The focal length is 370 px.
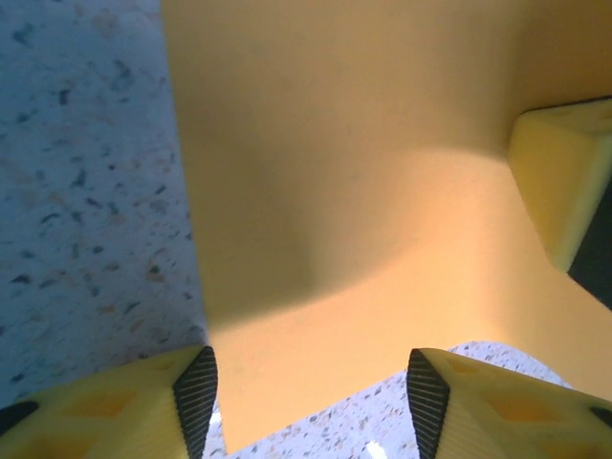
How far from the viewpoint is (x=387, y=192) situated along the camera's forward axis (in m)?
0.11

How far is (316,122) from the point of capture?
0.09 metres

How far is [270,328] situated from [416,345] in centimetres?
6.4

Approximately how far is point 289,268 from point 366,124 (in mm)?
42

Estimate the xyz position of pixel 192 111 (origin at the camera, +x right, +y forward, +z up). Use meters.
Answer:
(-0.023, 0.074, 0.023)

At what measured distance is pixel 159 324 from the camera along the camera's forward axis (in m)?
0.09

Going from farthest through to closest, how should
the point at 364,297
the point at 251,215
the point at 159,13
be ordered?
the point at 364,297
the point at 251,215
the point at 159,13

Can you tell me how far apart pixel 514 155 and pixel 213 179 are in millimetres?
88

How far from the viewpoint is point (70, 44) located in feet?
0.20

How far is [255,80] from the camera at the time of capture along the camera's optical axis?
0.08 metres

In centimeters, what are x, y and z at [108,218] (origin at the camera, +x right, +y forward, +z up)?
(-3.9, 7.2, 0.2)

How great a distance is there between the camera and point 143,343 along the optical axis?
0.08 metres

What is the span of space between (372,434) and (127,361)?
0.10 m

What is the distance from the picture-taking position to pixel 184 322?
8.8 centimetres

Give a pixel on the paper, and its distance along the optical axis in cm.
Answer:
[335,191], 9.7 cm

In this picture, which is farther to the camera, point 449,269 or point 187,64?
point 449,269

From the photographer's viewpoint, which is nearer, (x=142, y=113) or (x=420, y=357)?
(x=142, y=113)

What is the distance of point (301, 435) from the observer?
12.2cm
